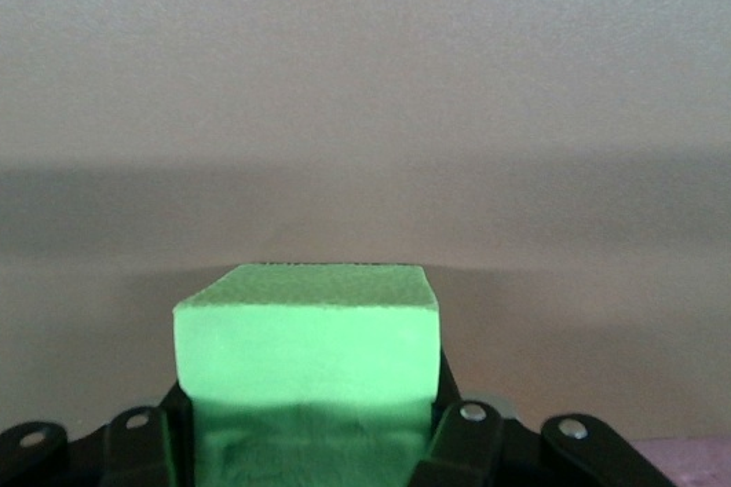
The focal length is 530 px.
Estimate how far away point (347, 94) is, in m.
0.175
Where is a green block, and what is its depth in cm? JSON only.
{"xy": [309, 362], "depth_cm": 11.6}
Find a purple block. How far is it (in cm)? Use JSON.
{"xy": [709, 465], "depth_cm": 18.6}
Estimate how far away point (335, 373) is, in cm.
11.6
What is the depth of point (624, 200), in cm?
17.8
